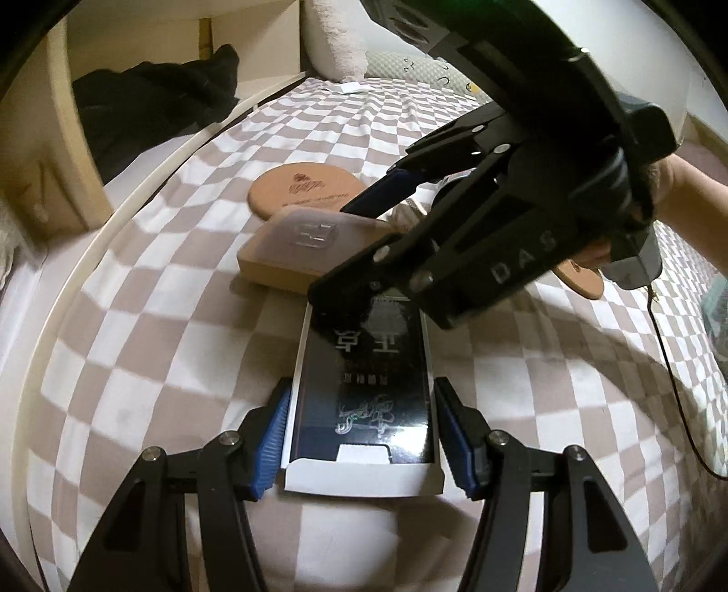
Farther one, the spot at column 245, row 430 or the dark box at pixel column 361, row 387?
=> dark box at pixel column 361, row 387
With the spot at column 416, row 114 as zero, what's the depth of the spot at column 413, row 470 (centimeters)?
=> -33.5
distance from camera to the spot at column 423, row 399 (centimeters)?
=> 10.7
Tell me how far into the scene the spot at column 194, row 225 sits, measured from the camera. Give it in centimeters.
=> 17.8
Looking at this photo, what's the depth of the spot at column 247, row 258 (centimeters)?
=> 12.9
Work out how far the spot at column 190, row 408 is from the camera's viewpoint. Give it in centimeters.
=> 10.5
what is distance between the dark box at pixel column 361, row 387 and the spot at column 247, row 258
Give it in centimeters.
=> 8.2
